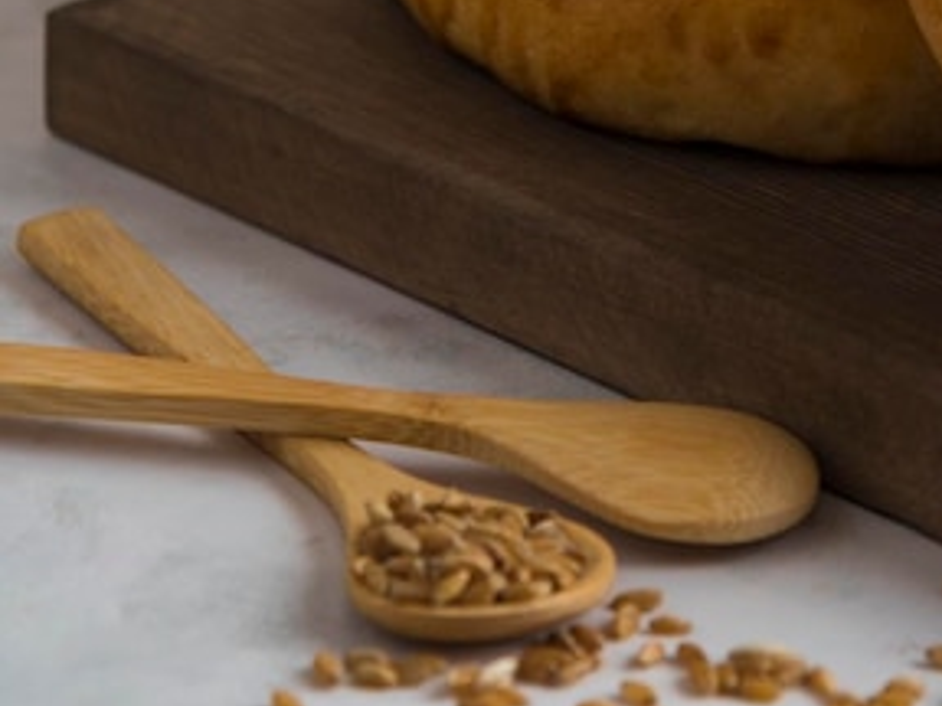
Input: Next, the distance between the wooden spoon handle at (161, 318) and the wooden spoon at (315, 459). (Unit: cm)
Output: ~6.4 centimetres
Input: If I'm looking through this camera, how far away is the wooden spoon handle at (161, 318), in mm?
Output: ~1008 millimetres
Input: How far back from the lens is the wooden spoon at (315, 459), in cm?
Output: ~96.1 centimetres
